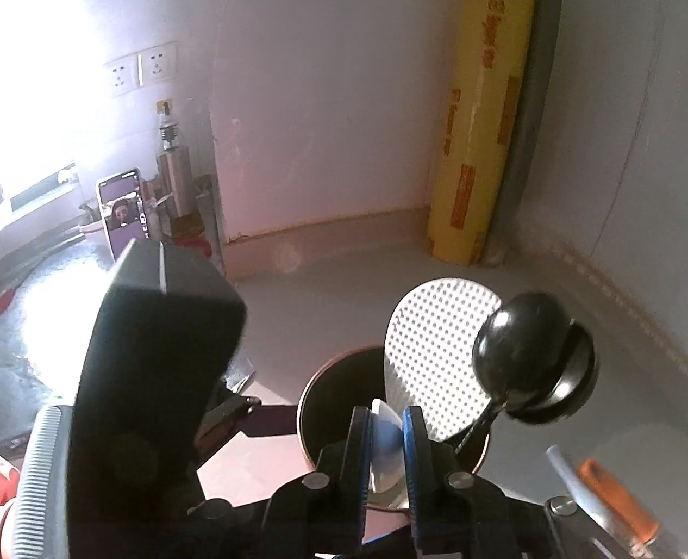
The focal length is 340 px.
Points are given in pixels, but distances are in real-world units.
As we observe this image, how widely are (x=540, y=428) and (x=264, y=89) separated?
480mm

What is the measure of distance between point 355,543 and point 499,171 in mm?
446

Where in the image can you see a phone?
(124, 211)

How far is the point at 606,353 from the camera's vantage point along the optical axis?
0.34 m

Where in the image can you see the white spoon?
(387, 445)

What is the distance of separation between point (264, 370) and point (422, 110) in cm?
39.7

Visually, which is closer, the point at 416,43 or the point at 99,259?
the point at 416,43

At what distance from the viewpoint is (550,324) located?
10.1 cm

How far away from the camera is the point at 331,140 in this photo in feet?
1.38

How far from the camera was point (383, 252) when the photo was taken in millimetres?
513

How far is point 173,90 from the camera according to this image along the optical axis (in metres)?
0.54

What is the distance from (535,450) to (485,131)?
36.6 centimetres

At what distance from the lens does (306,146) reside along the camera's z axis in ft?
1.35

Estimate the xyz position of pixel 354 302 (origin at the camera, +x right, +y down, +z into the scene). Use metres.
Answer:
(0.013, 0.028, 0.419)

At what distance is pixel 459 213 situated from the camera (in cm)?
44.0

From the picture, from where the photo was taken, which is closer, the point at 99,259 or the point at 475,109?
the point at 475,109

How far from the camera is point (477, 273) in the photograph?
0.47 meters

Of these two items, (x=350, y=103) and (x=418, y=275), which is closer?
(x=350, y=103)

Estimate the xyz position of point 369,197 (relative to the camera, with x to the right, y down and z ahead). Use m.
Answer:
(0.035, -0.122, 0.488)
